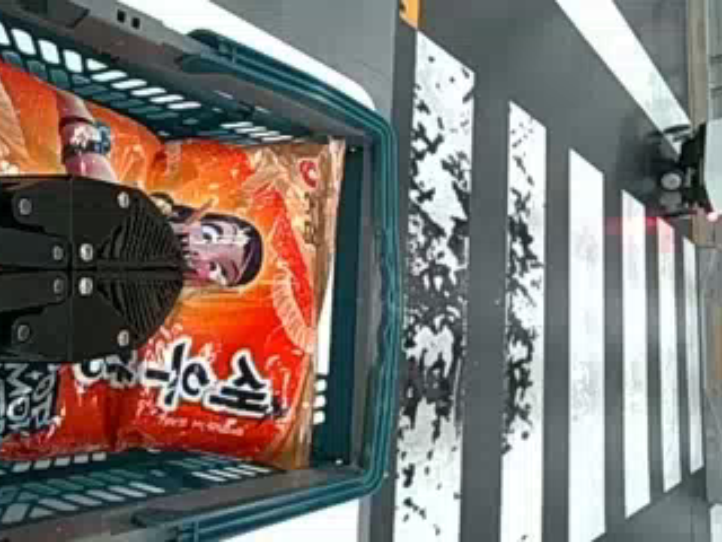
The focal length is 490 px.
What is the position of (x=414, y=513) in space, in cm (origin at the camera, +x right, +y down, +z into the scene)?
(18.2, 84.3, 170.7)

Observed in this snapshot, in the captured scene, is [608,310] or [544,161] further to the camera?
[608,310]

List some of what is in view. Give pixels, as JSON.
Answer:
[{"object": "snack bag", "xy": [294, 272]}]

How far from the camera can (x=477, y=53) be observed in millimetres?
2183

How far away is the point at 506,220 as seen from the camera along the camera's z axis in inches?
90.60

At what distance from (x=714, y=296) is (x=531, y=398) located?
446.9cm

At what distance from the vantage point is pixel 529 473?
233.6 cm

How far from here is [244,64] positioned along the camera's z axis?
0.691ft

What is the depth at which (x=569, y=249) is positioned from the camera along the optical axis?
282.8cm

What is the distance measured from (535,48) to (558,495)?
234.6 cm

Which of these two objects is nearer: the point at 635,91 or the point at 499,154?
the point at 499,154

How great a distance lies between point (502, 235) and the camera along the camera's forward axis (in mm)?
2259

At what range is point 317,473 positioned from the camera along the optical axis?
0.798ft

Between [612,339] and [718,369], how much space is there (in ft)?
10.53

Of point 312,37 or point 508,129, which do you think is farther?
point 508,129

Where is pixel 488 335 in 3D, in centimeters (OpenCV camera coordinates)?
(54.3, 27.6, 212.8)

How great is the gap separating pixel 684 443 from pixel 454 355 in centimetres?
382.6

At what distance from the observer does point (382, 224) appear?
27.3cm
